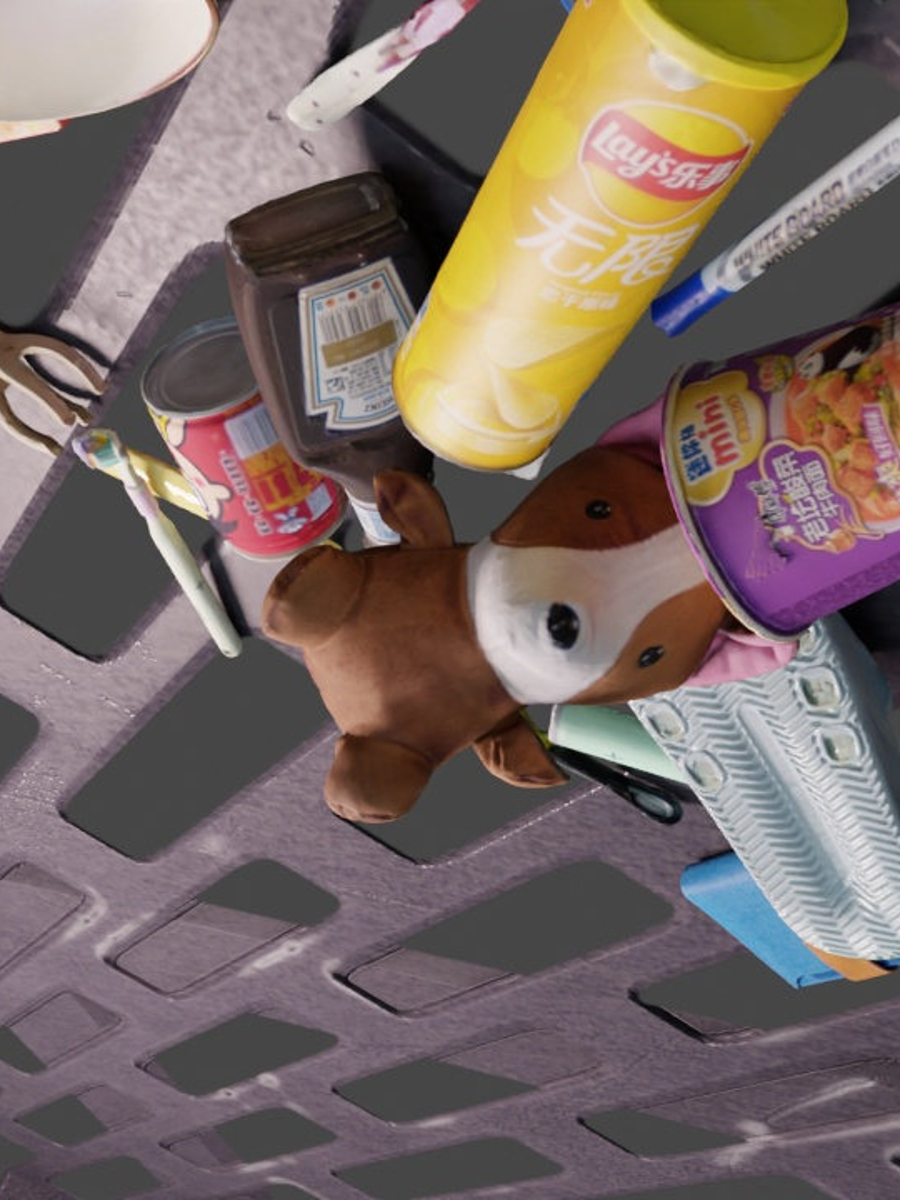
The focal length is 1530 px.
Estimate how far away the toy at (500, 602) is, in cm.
60.7
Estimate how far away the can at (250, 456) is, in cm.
67.6
